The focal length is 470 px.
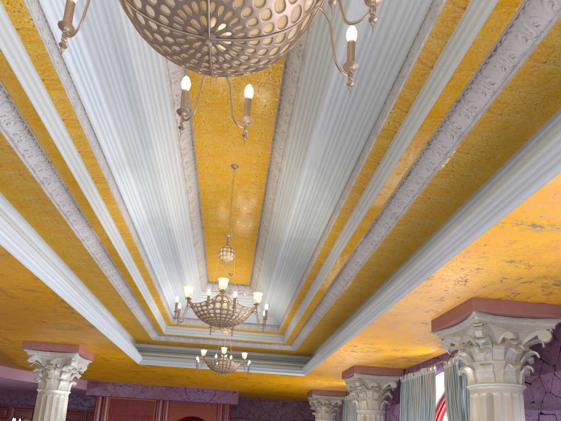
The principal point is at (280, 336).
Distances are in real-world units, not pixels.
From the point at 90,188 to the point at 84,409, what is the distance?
47.4 feet

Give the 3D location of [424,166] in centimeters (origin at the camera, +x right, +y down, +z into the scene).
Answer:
(116, -137, 379)

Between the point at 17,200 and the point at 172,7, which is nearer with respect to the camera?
the point at 172,7

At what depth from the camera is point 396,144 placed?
3.80 meters

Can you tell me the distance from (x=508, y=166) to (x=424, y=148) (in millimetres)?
667

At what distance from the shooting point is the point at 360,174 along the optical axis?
441cm

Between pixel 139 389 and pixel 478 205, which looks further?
pixel 139 389

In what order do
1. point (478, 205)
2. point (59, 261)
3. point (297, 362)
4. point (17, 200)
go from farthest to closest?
point (297, 362)
point (59, 261)
point (17, 200)
point (478, 205)

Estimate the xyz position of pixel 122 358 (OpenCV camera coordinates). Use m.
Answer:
(-3.51, 0.48, 10.41)

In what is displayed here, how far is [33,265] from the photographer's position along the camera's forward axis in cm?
493

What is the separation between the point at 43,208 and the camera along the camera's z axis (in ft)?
15.6

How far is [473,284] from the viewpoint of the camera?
15.2ft

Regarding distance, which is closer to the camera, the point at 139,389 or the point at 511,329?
the point at 511,329

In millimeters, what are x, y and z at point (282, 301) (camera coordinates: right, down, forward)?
(49, -712, 9411)

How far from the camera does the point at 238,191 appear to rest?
6.45 m

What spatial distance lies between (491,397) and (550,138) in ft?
10.2

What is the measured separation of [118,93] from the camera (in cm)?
401

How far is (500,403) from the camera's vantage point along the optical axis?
5079mm

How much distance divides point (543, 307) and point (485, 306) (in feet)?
2.21

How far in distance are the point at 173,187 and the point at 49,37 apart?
8.42ft

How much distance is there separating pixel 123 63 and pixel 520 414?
5.07 meters

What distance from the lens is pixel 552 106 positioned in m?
2.99

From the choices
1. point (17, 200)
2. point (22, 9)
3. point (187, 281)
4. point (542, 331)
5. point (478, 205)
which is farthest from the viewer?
point (187, 281)
